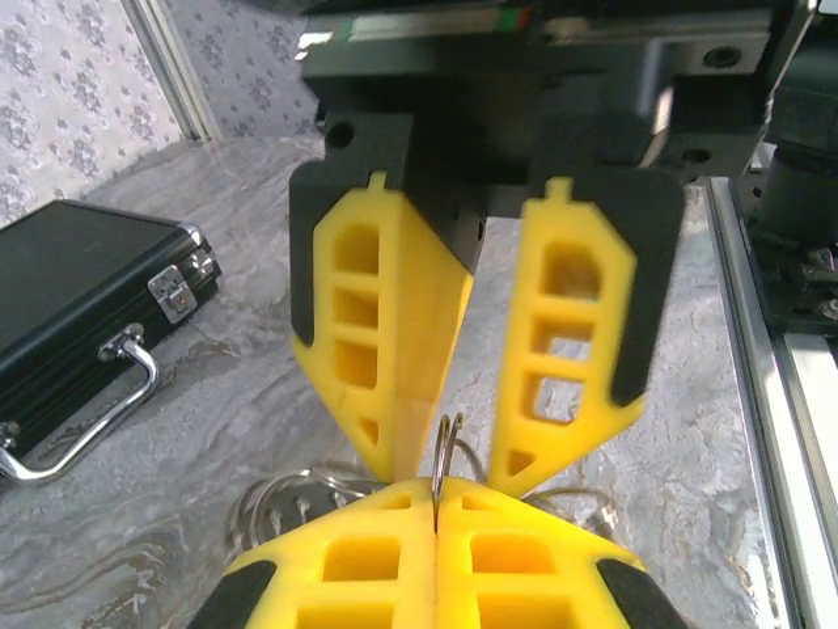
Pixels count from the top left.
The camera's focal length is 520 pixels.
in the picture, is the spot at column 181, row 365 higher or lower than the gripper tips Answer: Higher.
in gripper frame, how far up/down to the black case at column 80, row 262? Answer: Down by 2.3 inches.
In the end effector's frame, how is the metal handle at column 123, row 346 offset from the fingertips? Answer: Left by 8.5 inches / down by 4.0 inches / forward by 9.5 inches.
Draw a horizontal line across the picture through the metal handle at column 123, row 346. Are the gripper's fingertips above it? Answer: No.
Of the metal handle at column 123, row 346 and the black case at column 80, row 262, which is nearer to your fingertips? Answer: The metal handle.
